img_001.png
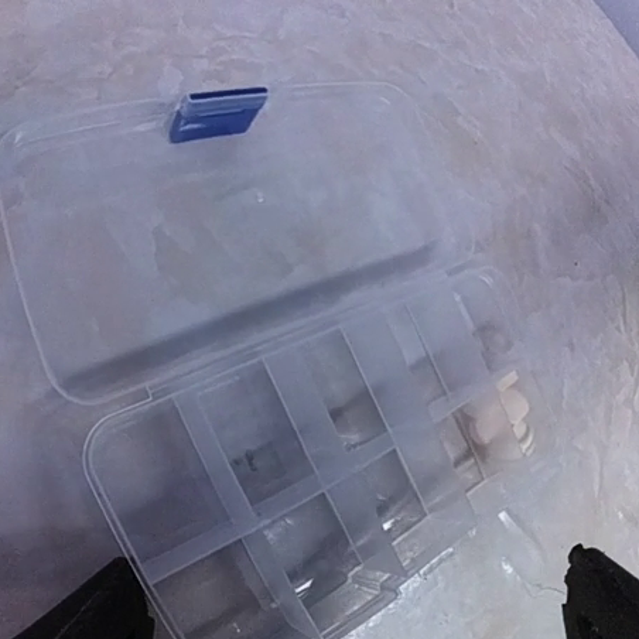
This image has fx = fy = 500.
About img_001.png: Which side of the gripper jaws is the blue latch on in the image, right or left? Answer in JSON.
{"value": "left"}
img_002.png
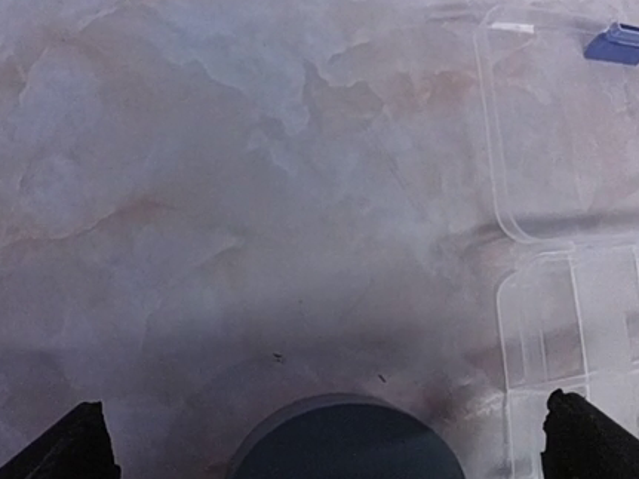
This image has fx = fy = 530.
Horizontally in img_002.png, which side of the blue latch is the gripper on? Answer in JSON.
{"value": "left"}
